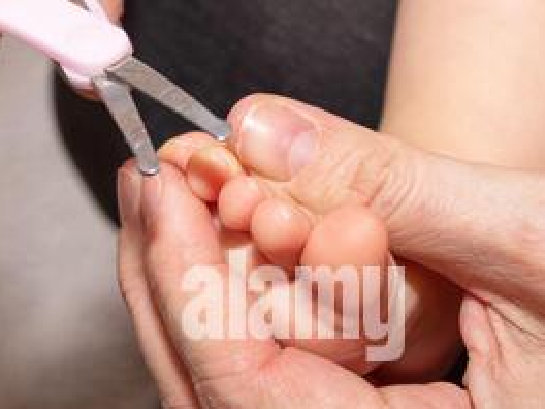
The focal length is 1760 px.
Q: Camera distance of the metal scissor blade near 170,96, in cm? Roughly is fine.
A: about 33 centimeters
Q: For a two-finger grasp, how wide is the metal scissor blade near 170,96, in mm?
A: about 4 millimeters
